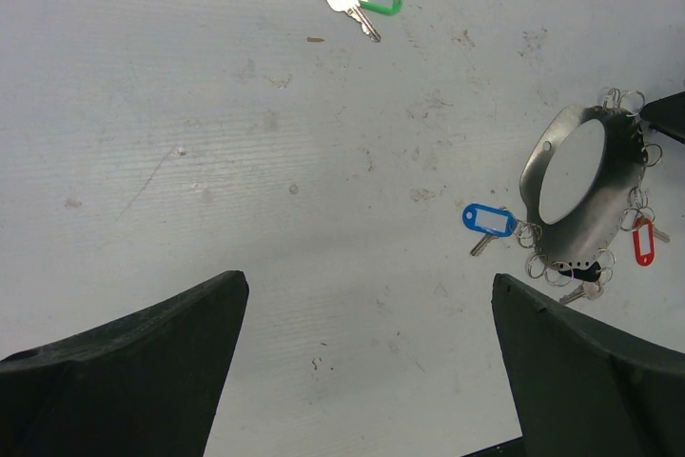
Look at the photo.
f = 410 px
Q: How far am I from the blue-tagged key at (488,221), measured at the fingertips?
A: 22.5 centimetres
